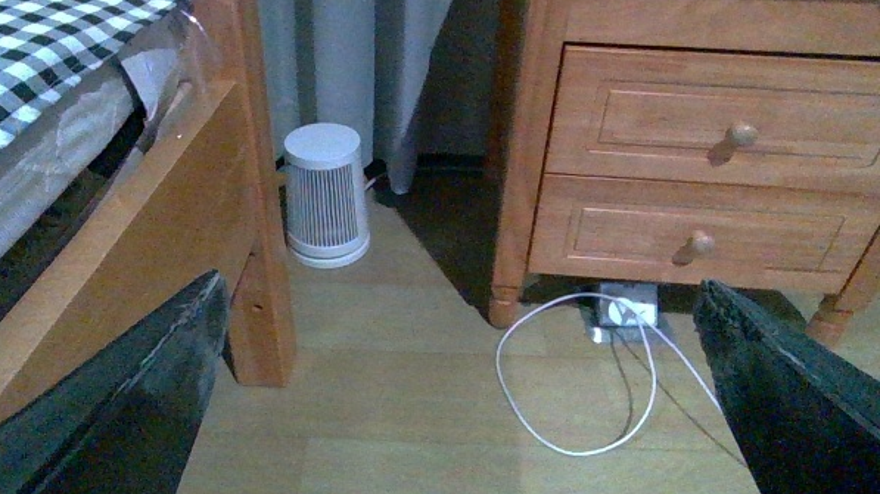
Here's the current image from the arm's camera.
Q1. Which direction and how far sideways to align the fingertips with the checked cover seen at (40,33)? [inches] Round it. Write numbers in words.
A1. Left: eight inches.

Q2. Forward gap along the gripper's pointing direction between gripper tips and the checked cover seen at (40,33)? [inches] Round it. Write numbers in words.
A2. Nine inches.

